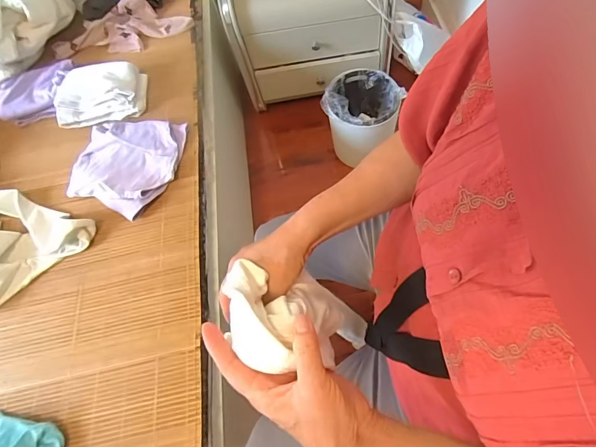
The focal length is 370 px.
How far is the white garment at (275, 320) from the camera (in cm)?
38.8
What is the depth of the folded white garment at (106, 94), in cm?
86.7
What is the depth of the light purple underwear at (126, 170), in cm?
78.6
